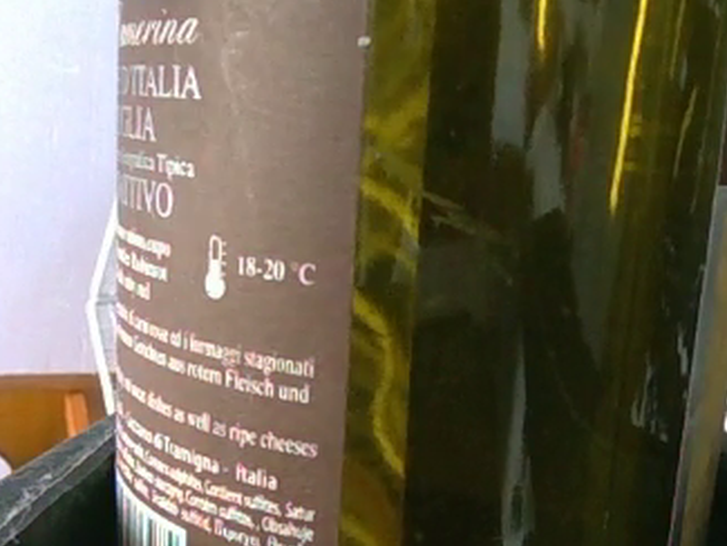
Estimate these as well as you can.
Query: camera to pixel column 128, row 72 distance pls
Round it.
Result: The range from the camera to pixel column 128, row 72 is 10 centimetres.
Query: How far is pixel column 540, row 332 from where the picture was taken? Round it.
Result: Pixel column 540, row 332 lies at roughly 8 centimetres from the camera.
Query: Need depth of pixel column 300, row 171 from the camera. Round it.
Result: The estimated depth of pixel column 300, row 171 from the camera is 8 centimetres.
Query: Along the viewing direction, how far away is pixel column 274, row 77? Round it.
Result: In this image, the depth of pixel column 274, row 77 is roughly 8 centimetres.
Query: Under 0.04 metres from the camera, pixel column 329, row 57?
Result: no
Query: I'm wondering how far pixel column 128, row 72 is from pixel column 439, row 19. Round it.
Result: The distance from pixel column 439, row 19 to pixel column 128, row 72 is 3 centimetres.
